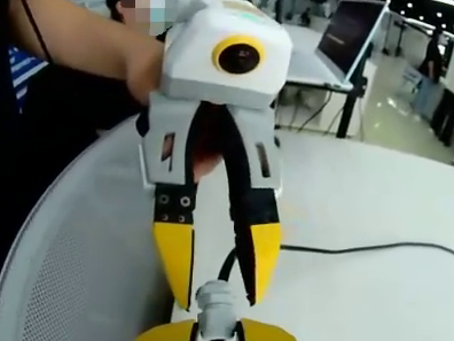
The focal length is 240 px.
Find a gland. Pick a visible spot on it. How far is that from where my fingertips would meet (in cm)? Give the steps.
Where the fingertips would meet: pixel (215, 315), depth ≈ 12.5 cm
Gland: pixel (219, 310), depth ≈ 11.2 cm
Forward = object depth - fingertip depth = 11.2 - 12.5 = -1.3 cm
Right of the fingertips ≈ 0.1 cm
Down from the fingertips ≈ -0.9 cm
Total distance = √(forward² + right² + down²) = √((-1.3)² + 0.1² + (-0.9)²) = 1.6 cm
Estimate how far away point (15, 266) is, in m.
0.17
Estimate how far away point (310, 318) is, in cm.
27.6
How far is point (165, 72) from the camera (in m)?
0.12
